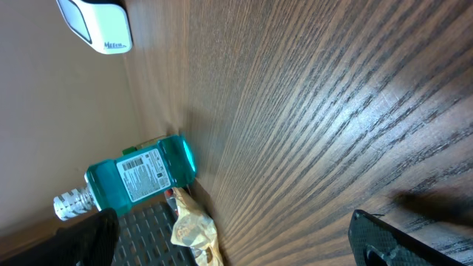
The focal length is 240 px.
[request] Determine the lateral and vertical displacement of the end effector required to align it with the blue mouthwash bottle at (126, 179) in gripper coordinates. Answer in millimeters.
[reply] 142 mm to the left; 115 mm down
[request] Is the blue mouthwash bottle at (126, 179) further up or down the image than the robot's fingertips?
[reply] up
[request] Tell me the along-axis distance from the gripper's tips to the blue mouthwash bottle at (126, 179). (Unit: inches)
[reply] ~7.3 in
